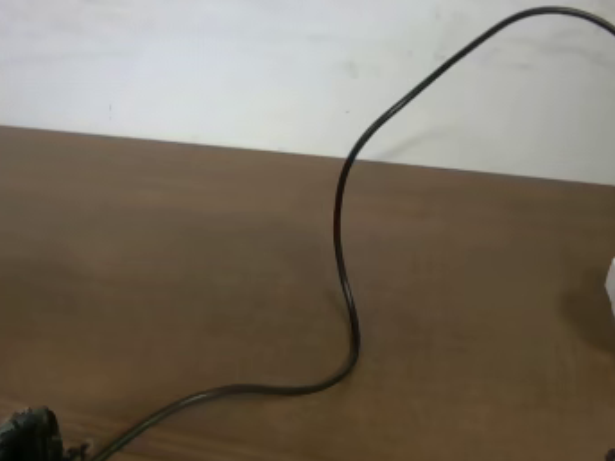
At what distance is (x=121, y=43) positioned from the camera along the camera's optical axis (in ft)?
2.035

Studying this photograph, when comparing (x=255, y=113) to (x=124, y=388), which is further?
(x=255, y=113)

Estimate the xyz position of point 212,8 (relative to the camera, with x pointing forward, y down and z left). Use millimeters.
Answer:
(583, -221, 94)

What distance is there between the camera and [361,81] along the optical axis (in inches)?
23.17

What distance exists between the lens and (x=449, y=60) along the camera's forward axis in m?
0.517

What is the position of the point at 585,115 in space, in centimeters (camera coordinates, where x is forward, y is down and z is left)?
(56.0, -11.4, -27.7)

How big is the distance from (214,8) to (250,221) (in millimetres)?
230

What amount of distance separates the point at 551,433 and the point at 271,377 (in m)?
0.160

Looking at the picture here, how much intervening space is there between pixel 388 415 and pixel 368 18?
0.389m

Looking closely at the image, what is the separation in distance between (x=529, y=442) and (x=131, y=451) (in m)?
0.208

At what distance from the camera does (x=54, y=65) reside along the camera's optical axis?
0.647m

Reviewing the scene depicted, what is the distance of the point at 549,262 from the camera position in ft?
1.501

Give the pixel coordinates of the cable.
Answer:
(337, 244)

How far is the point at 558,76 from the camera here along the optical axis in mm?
547

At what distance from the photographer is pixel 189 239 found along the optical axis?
483 mm

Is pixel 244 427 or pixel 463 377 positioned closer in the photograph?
pixel 244 427

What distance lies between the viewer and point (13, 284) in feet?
1.398

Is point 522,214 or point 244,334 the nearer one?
point 244,334
